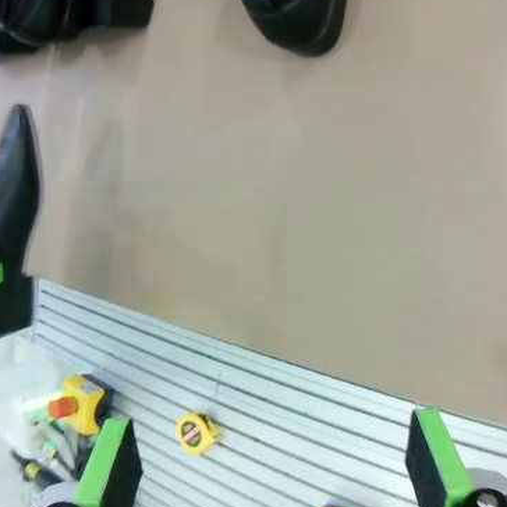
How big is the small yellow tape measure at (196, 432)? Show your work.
Physical size: about 5.8 cm
Endpoints: (184, 415), (208, 448)
Size in pixels = sqrt((208 - 184)^2 + (448 - 415)^2) = 41 px
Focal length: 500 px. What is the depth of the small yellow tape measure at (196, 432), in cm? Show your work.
Depth = focal length * physical size / size in pixels = 500 * 5.8 / 41 = 70.7 cm
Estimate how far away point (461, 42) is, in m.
0.371
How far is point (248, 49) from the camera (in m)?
0.488
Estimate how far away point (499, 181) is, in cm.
36.4
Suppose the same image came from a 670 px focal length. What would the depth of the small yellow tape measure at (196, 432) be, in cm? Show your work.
Depth = focal length * physical size / size in pixels = 670 * 5.8 / 41 = 94.8 cm
